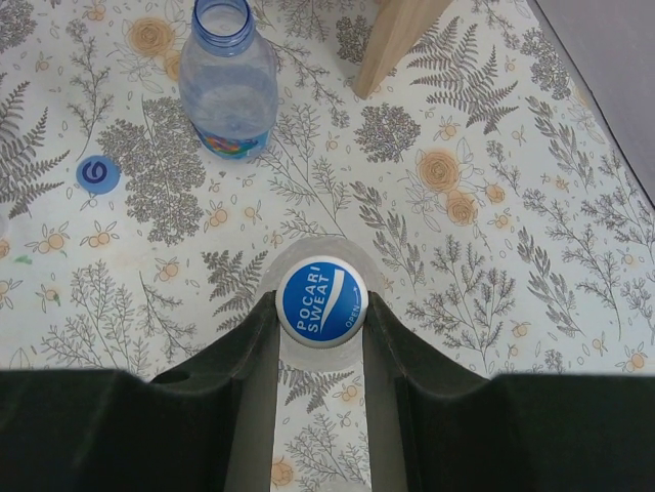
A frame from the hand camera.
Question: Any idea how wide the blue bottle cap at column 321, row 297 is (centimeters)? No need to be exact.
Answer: Approximately 3 centimeters

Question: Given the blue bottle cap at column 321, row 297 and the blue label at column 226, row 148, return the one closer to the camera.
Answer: The blue bottle cap

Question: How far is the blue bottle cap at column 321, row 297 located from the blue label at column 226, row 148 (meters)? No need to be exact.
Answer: Approximately 0.22 meters

